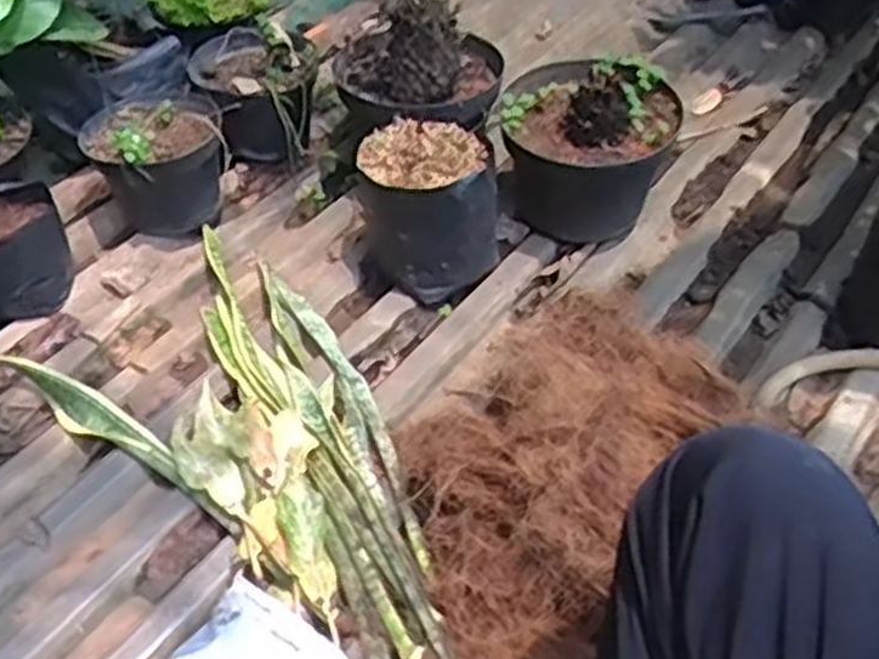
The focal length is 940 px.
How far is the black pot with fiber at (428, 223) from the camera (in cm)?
111.0
